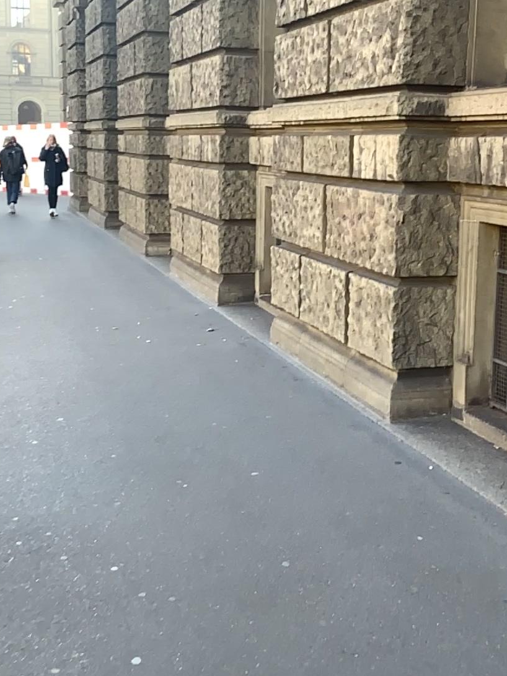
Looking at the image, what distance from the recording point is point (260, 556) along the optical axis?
12.0 feet

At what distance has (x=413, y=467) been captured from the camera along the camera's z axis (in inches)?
186

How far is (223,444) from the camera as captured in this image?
5.00 meters

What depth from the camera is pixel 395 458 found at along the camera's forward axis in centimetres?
489

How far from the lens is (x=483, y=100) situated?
15.4 feet

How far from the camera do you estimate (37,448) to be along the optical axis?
4825 millimetres

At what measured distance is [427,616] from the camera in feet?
10.5

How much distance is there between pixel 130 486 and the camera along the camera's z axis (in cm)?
437

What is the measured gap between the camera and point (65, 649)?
118 inches
